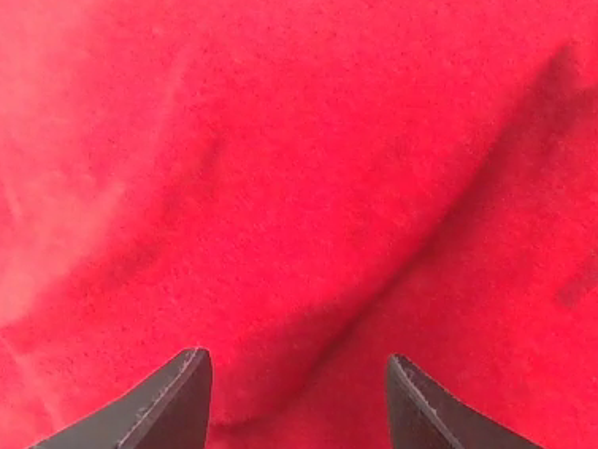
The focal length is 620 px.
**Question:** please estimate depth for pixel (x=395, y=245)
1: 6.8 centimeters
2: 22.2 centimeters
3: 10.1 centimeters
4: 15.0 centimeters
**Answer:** 4

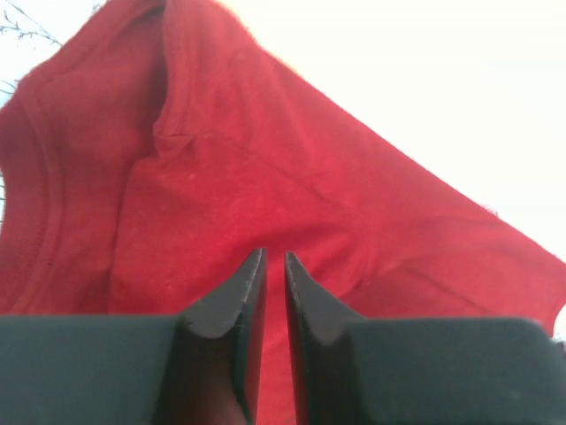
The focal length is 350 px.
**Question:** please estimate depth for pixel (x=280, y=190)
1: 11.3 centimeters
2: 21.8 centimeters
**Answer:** 2

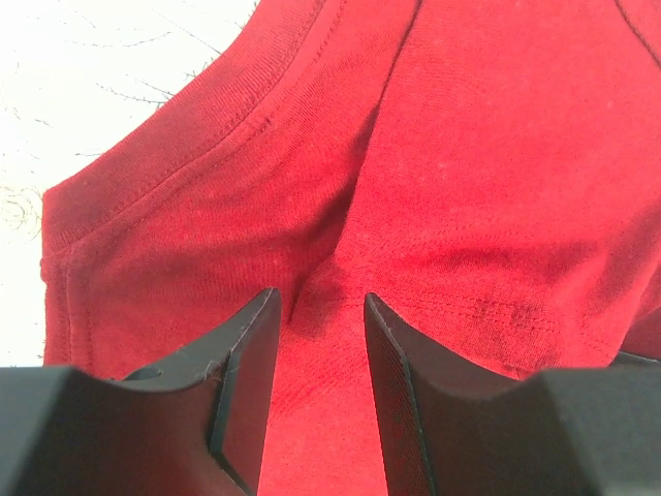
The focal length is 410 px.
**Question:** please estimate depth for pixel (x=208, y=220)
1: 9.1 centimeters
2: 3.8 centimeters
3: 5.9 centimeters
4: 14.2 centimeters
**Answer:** 4

